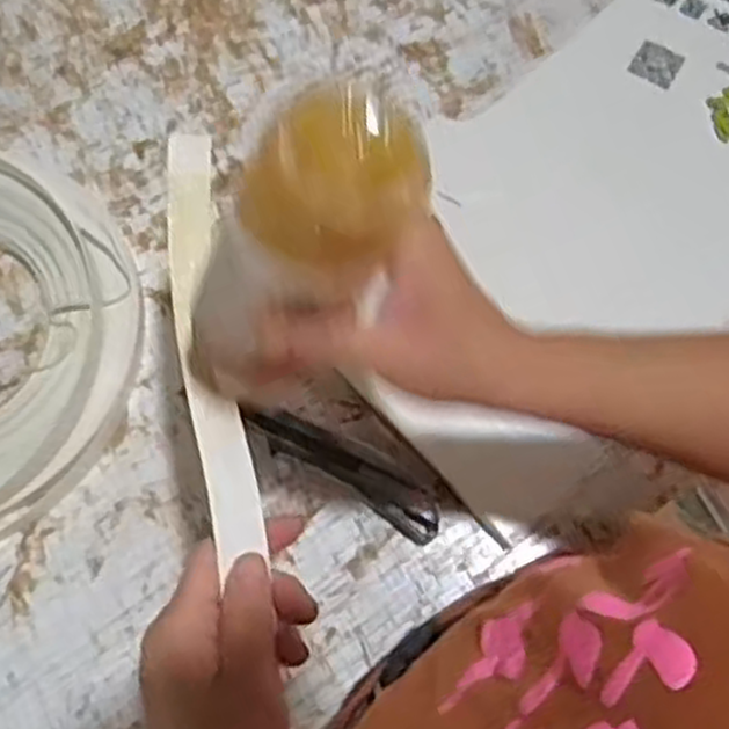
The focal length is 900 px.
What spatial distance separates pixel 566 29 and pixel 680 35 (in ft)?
0.291

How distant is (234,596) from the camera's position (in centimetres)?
38.0

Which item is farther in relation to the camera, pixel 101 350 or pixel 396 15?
pixel 396 15

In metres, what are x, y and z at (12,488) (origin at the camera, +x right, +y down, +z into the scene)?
(-0.226, 0.077, 0.600)

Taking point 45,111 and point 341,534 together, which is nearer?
point 341,534

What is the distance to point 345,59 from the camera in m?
0.688

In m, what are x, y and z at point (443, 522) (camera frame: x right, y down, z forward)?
(0.052, 0.100, 0.602)

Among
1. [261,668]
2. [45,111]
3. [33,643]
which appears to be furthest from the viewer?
[45,111]

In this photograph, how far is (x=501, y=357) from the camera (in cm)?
37.7

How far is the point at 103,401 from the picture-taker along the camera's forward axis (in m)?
0.610

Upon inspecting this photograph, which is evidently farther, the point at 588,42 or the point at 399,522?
the point at 588,42

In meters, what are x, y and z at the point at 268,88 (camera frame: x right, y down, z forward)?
(-0.075, -0.216, 0.682)

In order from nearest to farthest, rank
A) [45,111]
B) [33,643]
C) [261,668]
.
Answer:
[261,668]
[33,643]
[45,111]

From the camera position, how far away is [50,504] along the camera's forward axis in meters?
0.601

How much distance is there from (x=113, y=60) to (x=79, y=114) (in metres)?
0.052

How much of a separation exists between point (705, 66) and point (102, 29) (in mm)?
474

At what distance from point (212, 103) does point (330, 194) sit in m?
0.446

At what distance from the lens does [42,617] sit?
1.923 ft

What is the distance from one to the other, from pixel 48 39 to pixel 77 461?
33.4 cm

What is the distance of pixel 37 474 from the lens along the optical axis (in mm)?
603

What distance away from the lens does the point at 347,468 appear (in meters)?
0.595

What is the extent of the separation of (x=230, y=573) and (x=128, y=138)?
40.3cm

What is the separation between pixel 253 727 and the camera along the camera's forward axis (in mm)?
358
